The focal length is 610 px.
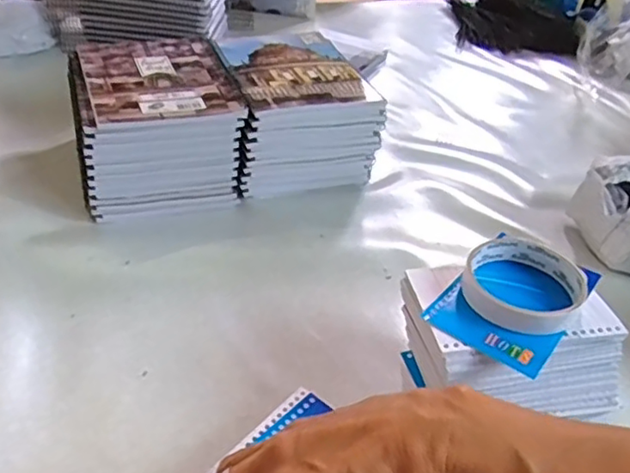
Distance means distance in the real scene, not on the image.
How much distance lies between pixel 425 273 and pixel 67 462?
0.928 feet

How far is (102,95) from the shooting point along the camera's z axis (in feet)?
2.025

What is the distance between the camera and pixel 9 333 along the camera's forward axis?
50.3 centimetres

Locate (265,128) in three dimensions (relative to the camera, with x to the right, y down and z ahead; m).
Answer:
(-0.052, -0.113, 0.637)

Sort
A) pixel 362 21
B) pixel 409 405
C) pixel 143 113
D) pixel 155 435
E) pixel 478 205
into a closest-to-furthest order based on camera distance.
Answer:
pixel 409 405, pixel 155 435, pixel 143 113, pixel 478 205, pixel 362 21

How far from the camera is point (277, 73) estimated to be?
69.8cm

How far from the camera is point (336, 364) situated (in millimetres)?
519

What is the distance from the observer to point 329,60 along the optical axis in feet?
2.408

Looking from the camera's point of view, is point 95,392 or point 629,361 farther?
point 629,361

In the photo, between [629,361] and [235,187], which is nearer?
[629,361]

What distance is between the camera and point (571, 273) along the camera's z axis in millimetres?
429

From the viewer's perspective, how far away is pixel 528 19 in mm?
1159

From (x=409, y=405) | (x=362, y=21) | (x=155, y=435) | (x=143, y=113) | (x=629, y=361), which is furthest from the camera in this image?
(x=362, y=21)

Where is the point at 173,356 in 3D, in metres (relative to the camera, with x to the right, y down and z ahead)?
(-0.119, 0.100, 0.509)

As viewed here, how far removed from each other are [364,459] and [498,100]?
83.7cm

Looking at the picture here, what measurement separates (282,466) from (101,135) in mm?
403

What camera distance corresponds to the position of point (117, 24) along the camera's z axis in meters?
0.948

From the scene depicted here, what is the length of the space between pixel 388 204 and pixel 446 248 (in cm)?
9.8

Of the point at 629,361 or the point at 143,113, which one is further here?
the point at 143,113

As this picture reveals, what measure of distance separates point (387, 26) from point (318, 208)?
2.515 ft

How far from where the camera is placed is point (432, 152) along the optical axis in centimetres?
83.2

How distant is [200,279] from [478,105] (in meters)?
0.629

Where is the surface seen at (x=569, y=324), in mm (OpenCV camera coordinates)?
(173, 60, 413)
